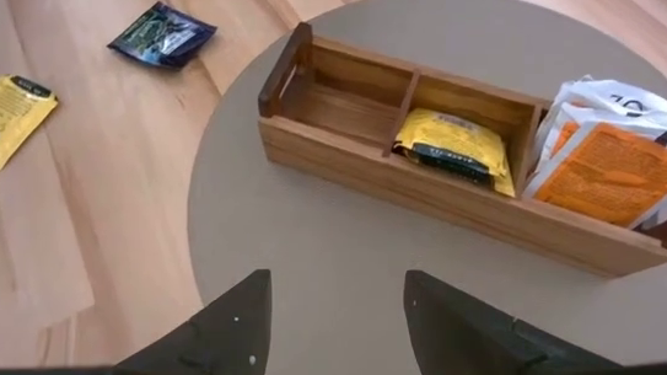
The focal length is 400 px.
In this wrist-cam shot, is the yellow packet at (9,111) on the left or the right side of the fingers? left
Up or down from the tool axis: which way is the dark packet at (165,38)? up
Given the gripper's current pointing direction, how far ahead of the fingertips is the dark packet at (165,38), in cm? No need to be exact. approximately 27 centimetres
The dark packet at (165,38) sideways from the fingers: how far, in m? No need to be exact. left 0.13 metres
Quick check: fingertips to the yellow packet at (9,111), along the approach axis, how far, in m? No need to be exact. approximately 0.23 metres
